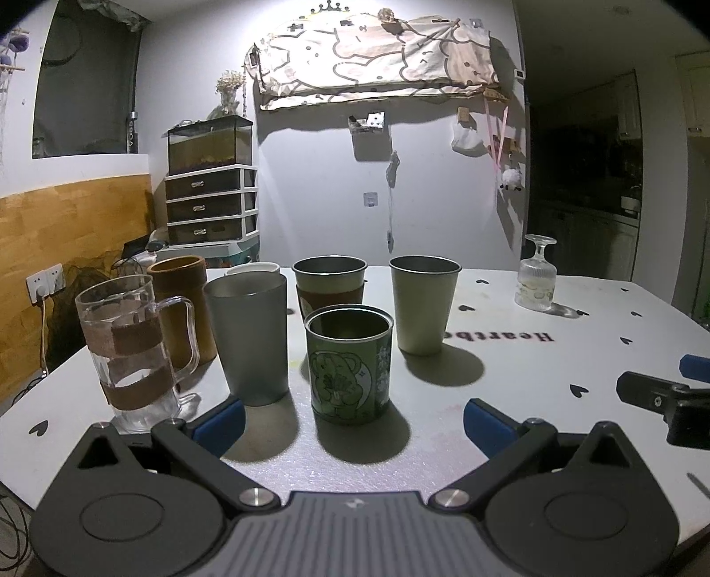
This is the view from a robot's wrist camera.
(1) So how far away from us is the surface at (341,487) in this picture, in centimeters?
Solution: 20.9 centimeters, roughly.
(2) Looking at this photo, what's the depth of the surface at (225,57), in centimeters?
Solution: Maybe 97.8 centimeters.
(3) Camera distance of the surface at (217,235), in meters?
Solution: Approximately 1.089 meters.
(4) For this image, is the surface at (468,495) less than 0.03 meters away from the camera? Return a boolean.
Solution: False
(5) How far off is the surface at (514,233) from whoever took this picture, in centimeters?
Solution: Depth: 122.9 centimeters.
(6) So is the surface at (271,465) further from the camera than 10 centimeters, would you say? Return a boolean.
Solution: True
